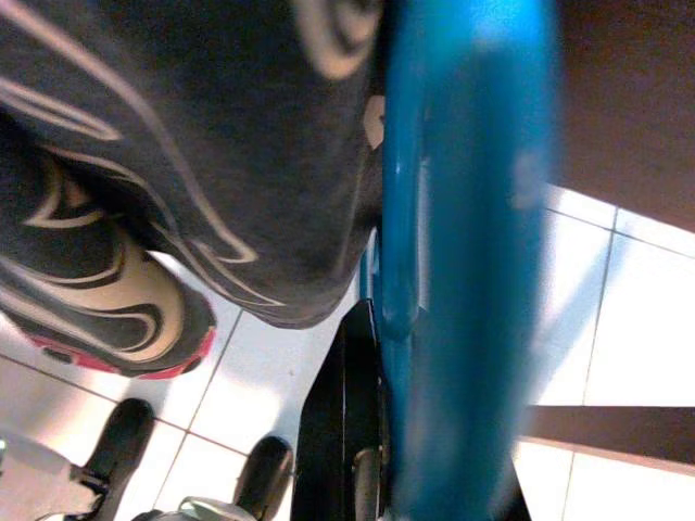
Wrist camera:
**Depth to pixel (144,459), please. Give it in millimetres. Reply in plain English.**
Pixel (144,459) sits 579mm from the camera.

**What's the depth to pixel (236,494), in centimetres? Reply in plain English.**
Pixel (236,494) lies at roughly 56.6cm from the camera.

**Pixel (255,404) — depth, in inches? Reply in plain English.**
Seen from the camera, pixel (255,404) lies at a depth of 24.2in.

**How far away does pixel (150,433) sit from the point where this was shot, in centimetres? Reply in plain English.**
Pixel (150,433) is at a depth of 59.0cm.

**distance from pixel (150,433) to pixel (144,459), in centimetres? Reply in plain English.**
The actual distance between pixel (150,433) and pixel (144,459) is close to 3.2cm.

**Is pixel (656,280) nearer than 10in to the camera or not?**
No.

